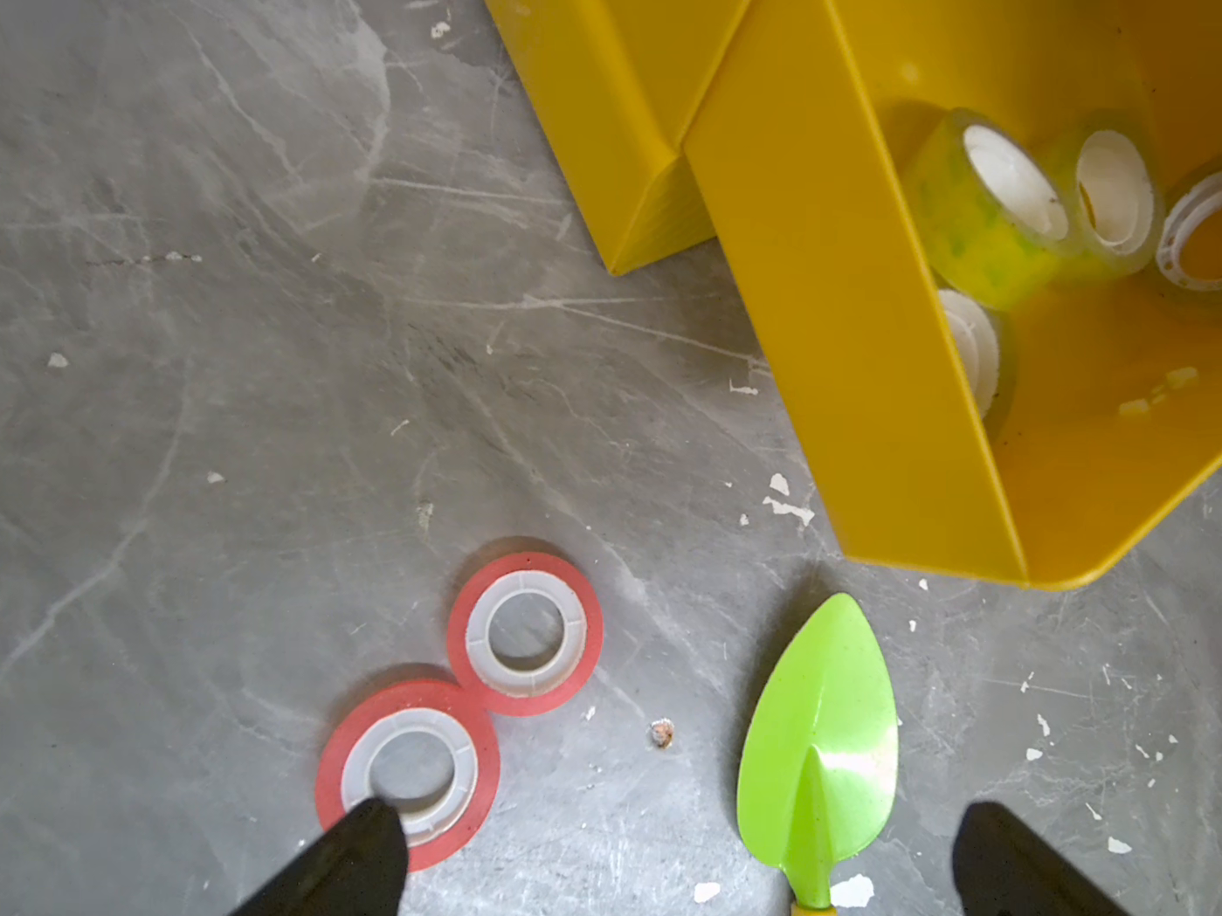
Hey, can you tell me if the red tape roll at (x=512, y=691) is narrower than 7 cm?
Yes
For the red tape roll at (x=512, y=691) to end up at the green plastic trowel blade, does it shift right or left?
right
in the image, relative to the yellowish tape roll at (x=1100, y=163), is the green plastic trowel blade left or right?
left
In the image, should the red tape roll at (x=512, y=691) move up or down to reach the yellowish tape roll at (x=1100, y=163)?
up
